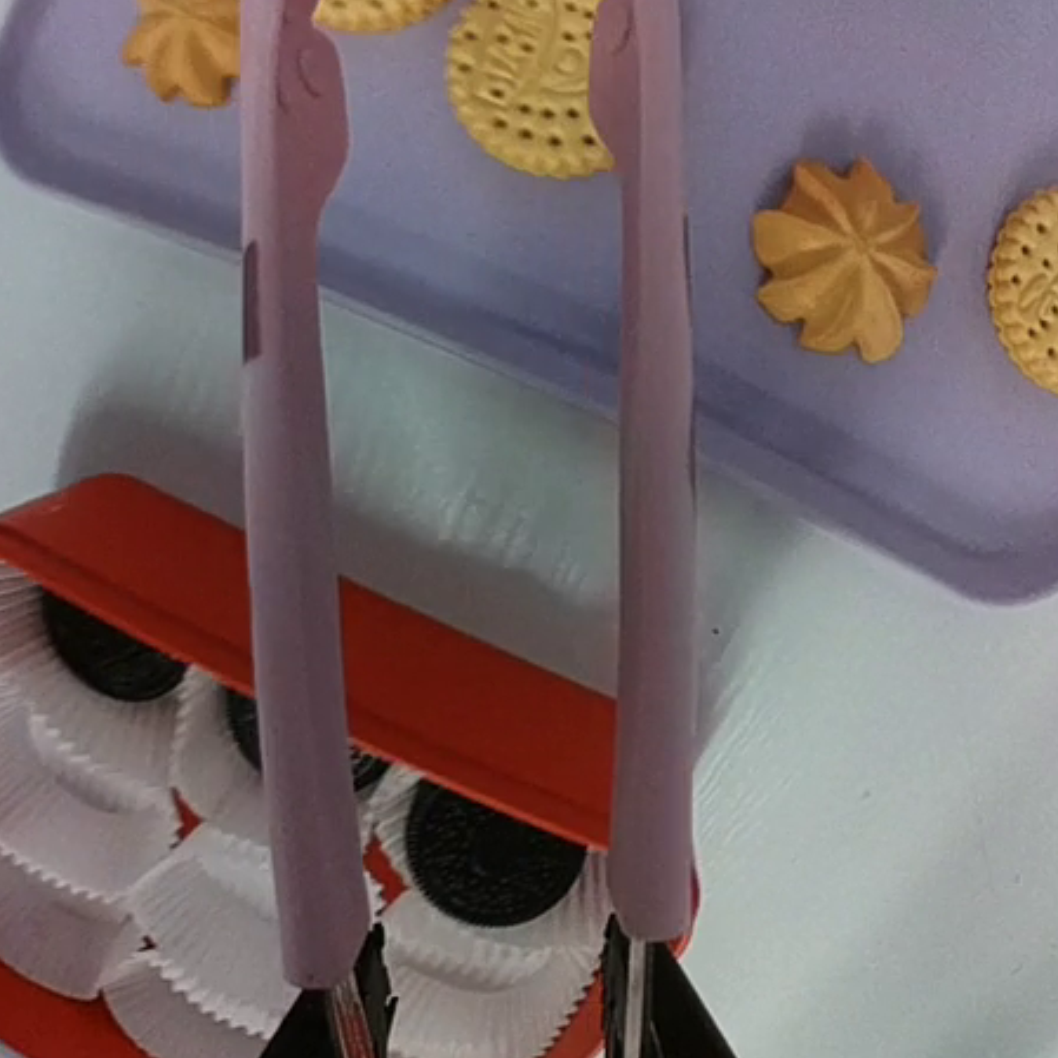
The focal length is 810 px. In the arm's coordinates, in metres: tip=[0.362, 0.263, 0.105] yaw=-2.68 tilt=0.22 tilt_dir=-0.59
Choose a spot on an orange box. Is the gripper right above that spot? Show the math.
Orange box: pixel (444, 703)
Where the gripper would land: (535, 678)
Gap right in the image ≈ -0.018 m
Gap up in the image ≈ 0.002 m
Image right, in the arm's axes = (cos(yaw), sin(yaw)) = (cos(-2.68), sin(-2.68)) = (-0.895, -0.445)
Image up, in the arm's axes = (-sin(yaw), cos(yaw)) = (0.445, -0.895)
Move = gap right * image right + gap up * image up = -0.018 * (-0.895, -0.445) + 0.002 * (0.445, -0.895) = (0.017, 0.006) m
Target = tip + move = (0.362, 0.263) + (0.017, 0.006) = (0.379, 0.269) m
Length of the move = sqrt(0.017^2 + 0.006^2) = 0.018 m
Lined up (within 0.02 m)? 0.018 < 0.02, so yes
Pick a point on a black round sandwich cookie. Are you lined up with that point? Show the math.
Black round sandwich cookie: pixel (484, 868)
Where the gripper would land: (535, 678)
Gap right in the image ≈ -0.012 m
Gap up in the image ≈ -0.050 m
Image right, in the arm's axes = (cos(yaw), sin(yaw)) = (cos(-2.68), sin(-2.68)) = (-0.895, -0.445)
Image up, in the arm's axes = (-sin(yaw), cos(yaw)) = (0.445, -0.895)
Move = gap right * image right + gap up * image up = -0.012 * (-0.895, -0.445) + (-0.050) * (0.445, -0.895) = (-0.012, 0.050) m
Target = tip + move = (0.362, 0.263) + (-0.012, 0.050) = (0.350, 0.313) m
Length of the move = sqrt((-0.012)^2 + 0.050^2) = 0.051 m
Lined up (within 0.02 m)? 0.051 >= 0.02, so no
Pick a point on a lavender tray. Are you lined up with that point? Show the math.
Lavender tray: pixel (988, 95)
Where the gripper would land: (535, 678)
Gap right in the image ≈ 0.107 m
Gap up in the image ≈ 0.136 m
Image right, in the arm's axes = (cos(yaw), sin(yaw)) = (cos(-2.68), sin(-2.68)) = (-0.895, -0.445)
Image up, in the arm's axes = (-sin(yaw), cos(yaw)) = (0.445, -0.895)
Move = gap right * image right + gap up * image up = 0.107 * (-0.895, -0.445) + 0.136 * (0.445, -0.895) = (-0.035, -0.169) m
Target = tip + move = (0.362, 0.263) + (-0.035, -0.169) = (0.327, 0.094) m
Length of the move = sqrt((-0.035)^2 + (-0.169)^2) = 0.173 m
Lined up (within 0.02 m)? 0.173 >= 0.02, so no
